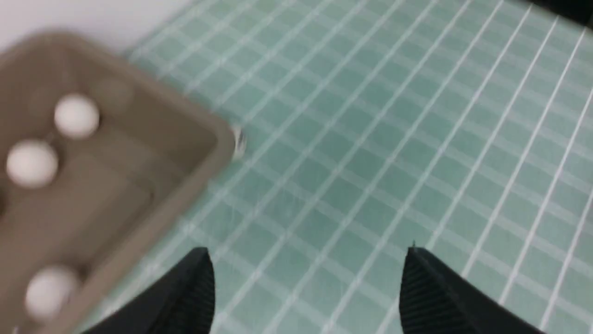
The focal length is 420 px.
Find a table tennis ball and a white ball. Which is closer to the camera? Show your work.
Table tennis ball: pixel (54, 284), depth ~ 34.4 cm
White ball: pixel (77, 110), depth ~ 40.3 cm
Compare the depths: 34.4 < 40.3
Closer: table tennis ball
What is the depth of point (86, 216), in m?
0.396
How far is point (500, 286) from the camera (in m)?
0.405
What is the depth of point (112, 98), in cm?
39.2
